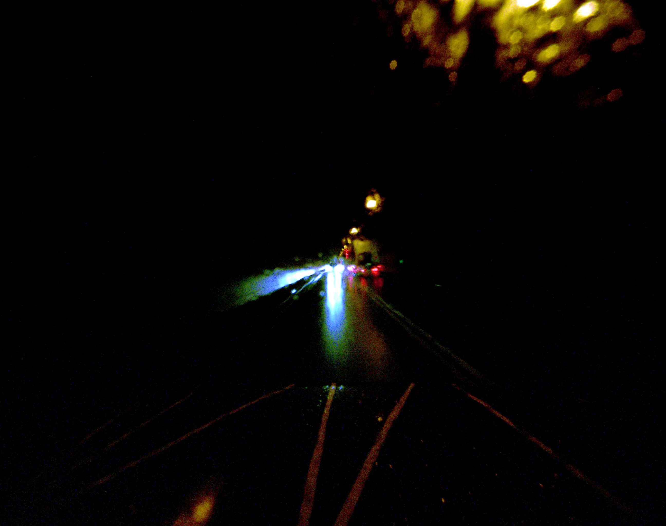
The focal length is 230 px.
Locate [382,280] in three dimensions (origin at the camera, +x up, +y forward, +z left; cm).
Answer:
(-126, 2034, -418)

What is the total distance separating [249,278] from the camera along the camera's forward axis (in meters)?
9.69

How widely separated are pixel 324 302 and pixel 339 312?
235 centimetres

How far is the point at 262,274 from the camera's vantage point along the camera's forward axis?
1146 centimetres

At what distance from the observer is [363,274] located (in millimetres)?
21019

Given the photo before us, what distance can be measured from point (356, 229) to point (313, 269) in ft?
51.7

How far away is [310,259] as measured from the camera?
31452 millimetres

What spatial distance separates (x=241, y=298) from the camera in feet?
28.2

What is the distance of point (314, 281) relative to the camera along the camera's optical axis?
22555mm

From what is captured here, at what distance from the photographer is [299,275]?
2220 cm

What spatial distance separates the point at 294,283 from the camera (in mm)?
18255

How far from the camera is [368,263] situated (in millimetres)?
19976

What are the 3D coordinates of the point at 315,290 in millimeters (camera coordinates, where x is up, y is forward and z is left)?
(-1575, 14970, 1191)

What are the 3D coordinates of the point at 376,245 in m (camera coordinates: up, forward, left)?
(1.79, 21.07, -3.80)
